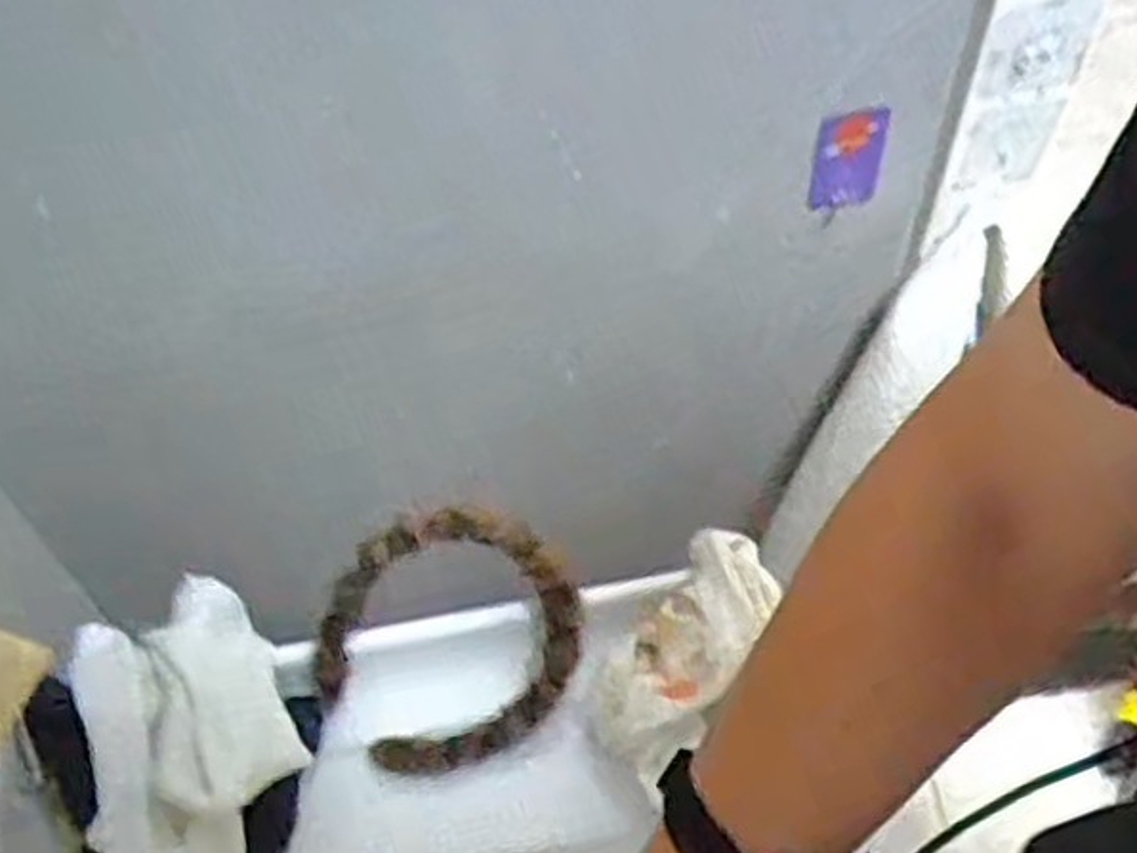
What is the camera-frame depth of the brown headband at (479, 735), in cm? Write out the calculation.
Opposite edges: (315, 640), (582, 640)
Physical span parallel to the image plane ~ 15.1 cm
Span in the image = 582 - 315 = 267 px
Focal length ~ 1200 px
Distance from the camera = focal length * physical span / span in the image = 1200 * 15.1 / 267 = 67.9 cm
